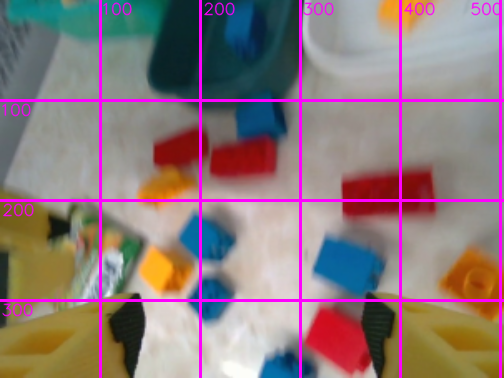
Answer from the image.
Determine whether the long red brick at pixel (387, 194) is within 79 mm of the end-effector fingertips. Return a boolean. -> false
